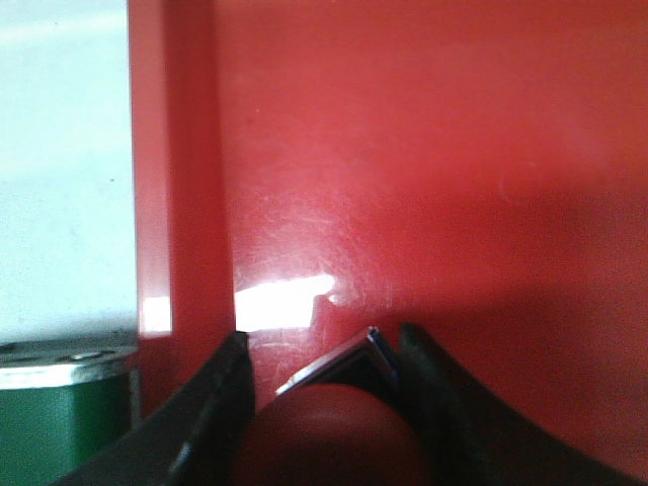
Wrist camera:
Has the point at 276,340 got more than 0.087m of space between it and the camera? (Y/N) Y
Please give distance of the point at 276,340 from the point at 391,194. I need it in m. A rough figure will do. approximately 0.07m
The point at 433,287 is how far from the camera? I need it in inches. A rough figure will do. approximately 7in
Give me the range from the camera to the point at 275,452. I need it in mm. approximately 87mm
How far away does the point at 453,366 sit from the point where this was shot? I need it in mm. approximately 92mm
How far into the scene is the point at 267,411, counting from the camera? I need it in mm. approximately 93mm
